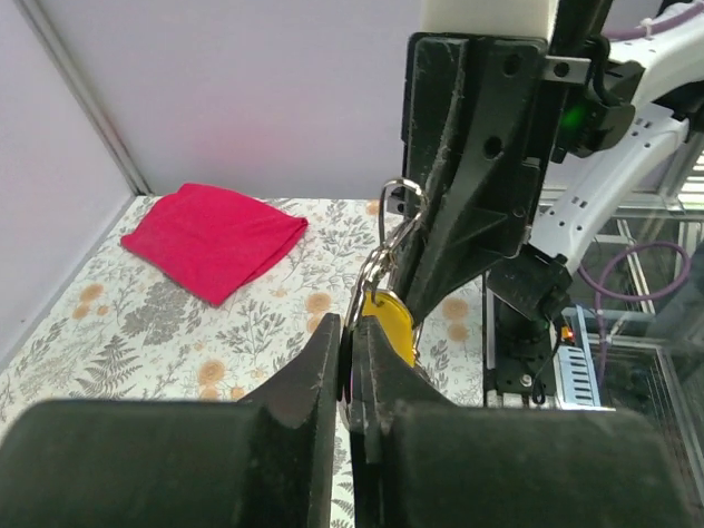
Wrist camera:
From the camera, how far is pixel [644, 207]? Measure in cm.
71.4 cm
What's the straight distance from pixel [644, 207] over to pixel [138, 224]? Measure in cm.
91.9 cm
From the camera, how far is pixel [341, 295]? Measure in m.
0.667 m
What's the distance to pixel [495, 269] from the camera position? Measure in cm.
50.0 cm
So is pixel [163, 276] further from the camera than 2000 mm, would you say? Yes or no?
no
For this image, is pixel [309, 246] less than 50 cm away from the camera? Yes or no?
no
